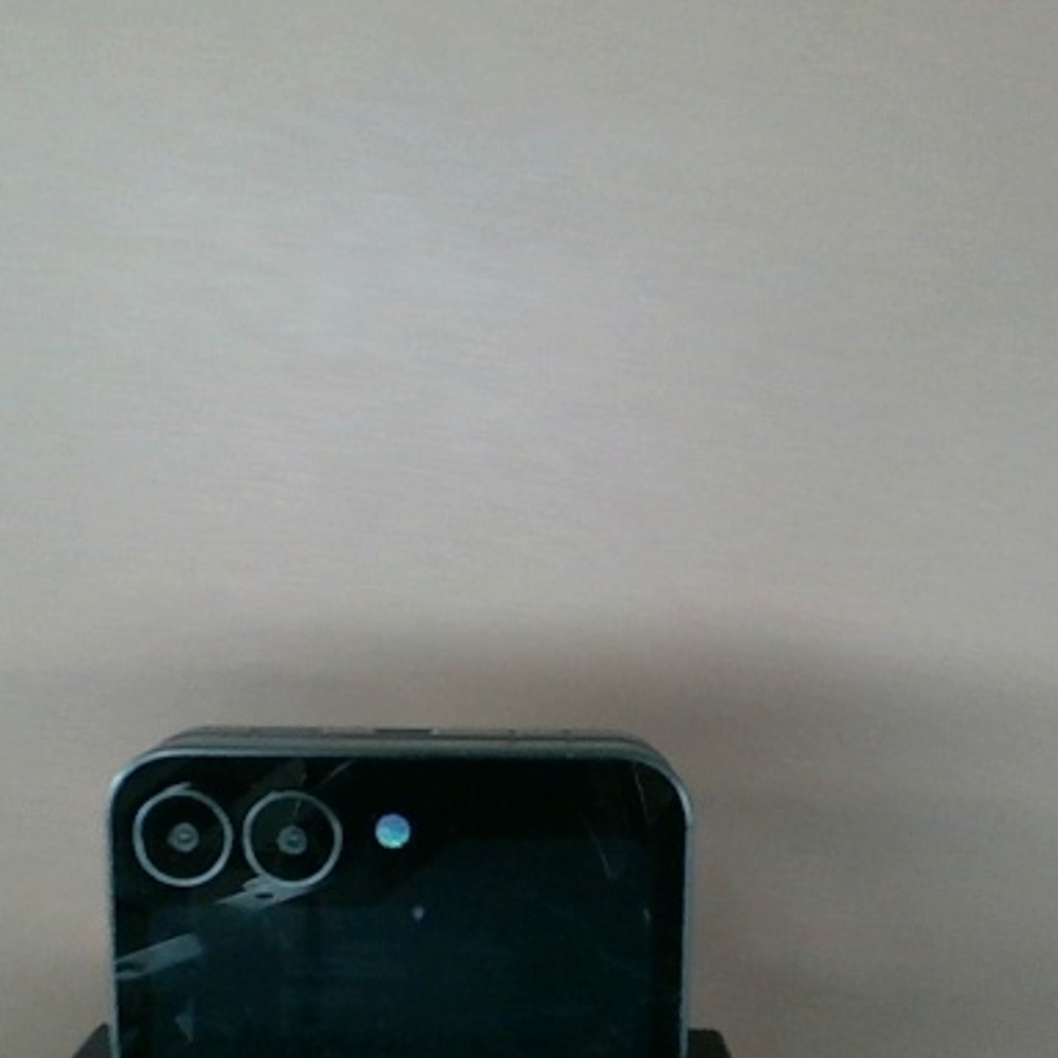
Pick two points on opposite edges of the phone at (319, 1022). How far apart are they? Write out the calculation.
True span: about 7.0 cm
Opposite edges: (117, 1022), (683, 1022)
Span in the image = 683 - 117 = 566 px
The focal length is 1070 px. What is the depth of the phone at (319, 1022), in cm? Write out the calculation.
Depth = focal length * true span / span in the image = 1070 * 7.0 / 566 = 13.2 cm
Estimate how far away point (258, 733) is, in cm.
13.7
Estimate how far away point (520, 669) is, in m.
0.20
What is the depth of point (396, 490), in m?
0.19
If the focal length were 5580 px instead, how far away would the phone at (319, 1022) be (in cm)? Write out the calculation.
Depth = focal length * true span / span in the image = 5580 * 7.0 / 566 = 69.0 cm
